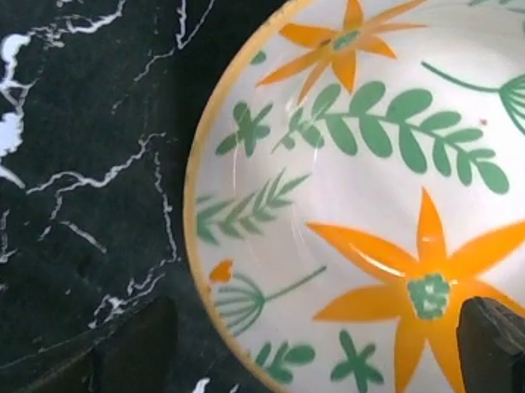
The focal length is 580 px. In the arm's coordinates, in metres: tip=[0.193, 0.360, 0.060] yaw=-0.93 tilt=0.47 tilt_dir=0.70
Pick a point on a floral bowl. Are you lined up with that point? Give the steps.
Floral bowl: at (477, 112)
Spot straight below the gripper: (322, 271)
Error right in the image ≈ 0.043 m
Error up in the image ≈ 0.046 m
Image right, in the arm's axes = (cos(yaw), sin(yaw)) = (cos(-0.93), sin(-0.93)) = (0.598, -0.802)
Image up, in the arm's axes = (-sin(yaw), cos(yaw)) = (0.802, 0.598)
Move = error right × image right + error up × image up = 0.043 × (0.598, -0.802) + 0.046 × (0.802, 0.598) = (0.063, -0.007) m
Goal = tip + move = (0.193, 0.360) + (0.063, -0.007) = (0.256, 0.353) m
Distance to move = √(0.063² + (-0.007)²) = 0.063 m
Lined up (within 0.02 m)? 0.063 ≥ 0.02, so no
